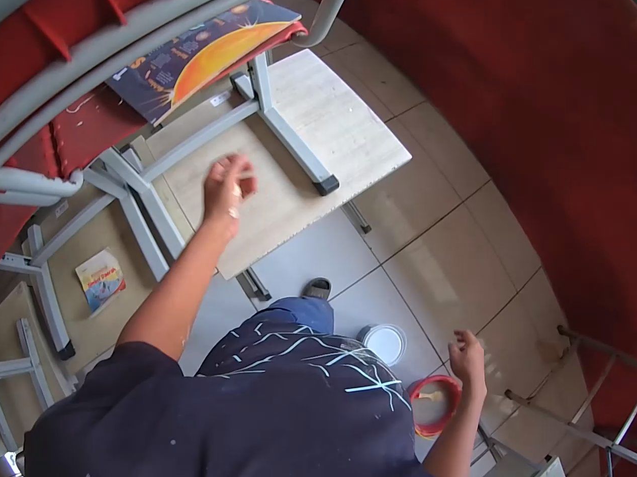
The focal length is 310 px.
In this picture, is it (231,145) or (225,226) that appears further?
(231,145)

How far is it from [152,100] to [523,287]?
1815 mm

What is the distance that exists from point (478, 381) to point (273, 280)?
1030 mm

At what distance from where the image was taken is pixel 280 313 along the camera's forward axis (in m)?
0.57

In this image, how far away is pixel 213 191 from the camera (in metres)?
0.42

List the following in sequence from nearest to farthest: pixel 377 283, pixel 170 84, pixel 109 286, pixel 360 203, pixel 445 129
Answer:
pixel 170 84
pixel 109 286
pixel 377 283
pixel 445 129
pixel 360 203

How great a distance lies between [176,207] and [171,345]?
489 mm

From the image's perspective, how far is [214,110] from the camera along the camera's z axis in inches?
32.39

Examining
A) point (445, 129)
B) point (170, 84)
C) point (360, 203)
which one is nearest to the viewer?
point (170, 84)

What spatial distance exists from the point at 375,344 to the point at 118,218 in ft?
3.33

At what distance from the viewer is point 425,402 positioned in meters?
1.20

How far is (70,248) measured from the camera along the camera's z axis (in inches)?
27.44

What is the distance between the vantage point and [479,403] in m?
0.44

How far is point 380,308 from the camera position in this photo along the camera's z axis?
140.1cm

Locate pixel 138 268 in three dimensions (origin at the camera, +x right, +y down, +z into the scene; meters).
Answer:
(-0.475, 0.076, 0.724)

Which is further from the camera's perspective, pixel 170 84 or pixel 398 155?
pixel 398 155

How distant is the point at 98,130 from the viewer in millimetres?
376

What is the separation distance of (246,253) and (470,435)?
0.63 m

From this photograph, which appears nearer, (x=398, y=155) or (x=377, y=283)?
(x=398, y=155)

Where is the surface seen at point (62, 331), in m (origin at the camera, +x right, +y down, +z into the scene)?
(-0.725, 0.259, 0.632)

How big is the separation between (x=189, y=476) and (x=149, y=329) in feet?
0.92

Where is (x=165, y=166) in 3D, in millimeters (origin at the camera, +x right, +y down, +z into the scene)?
(-395, -194, 729)

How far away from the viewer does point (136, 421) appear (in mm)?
125
